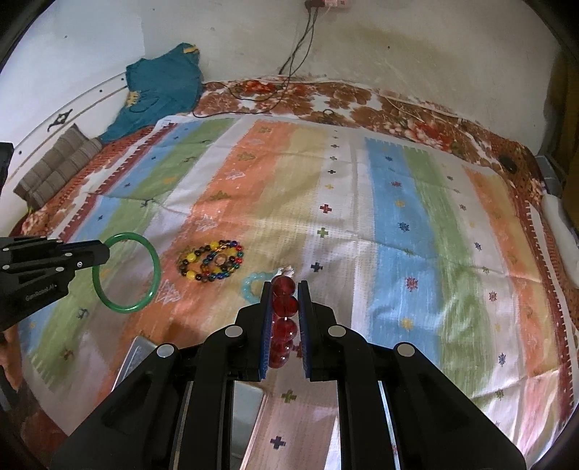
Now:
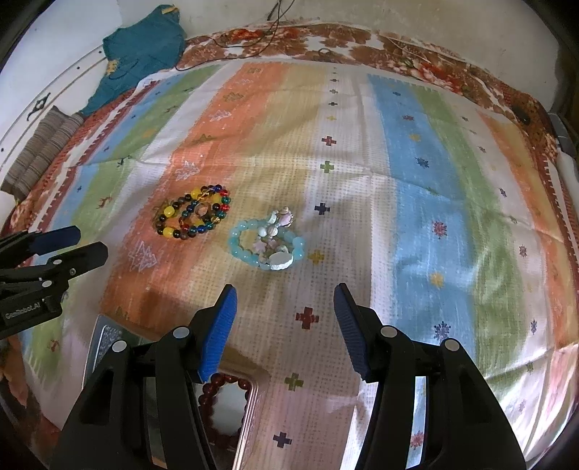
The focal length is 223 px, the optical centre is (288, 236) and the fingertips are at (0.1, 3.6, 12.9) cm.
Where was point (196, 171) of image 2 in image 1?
[214, 225]
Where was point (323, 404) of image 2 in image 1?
[311, 414]
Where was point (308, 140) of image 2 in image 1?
[309, 207]
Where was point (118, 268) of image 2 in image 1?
[144, 298]
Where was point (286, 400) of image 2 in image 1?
[282, 411]
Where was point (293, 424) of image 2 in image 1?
[287, 429]
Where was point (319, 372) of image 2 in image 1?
[309, 389]
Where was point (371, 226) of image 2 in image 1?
[354, 283]
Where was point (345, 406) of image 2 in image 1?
[328, 415]
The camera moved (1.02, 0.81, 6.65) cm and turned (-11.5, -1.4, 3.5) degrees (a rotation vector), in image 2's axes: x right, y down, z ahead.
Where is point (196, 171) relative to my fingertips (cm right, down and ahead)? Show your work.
Same point in image 1: (214, 225)
Lens distortion: too large to triangulate
Depth by eye ≈ 27.6 cm
Right of the camera ≈ -12.5 cm
Down from the camera ≈ -8.9 cm
From the fingertips = (right, down, depth) − fingertips = (-12.5, -8.9, 27.6) − (0.1, 3.6, 12.9) = (-12.6, -12.5, 14.7) cm
Is that point where the fingertips would close? no
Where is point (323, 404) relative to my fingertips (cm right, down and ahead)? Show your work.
Same point in image 1: (311, 414)
Lens distortion: too large to triangulate
Depth by eye ≈ 13.8 cm
Right of the camera ≈ 2.8 cm
Down from the camera ≈ 13.3 cm
From the fingertips = (right, down, depth) − fingertips = (2.8, 13.3, 13.8) − (0.1, 3.6, 12.9) = (2.7, 9.7, 0.9) cm
Is that point where the fingertips would close? no
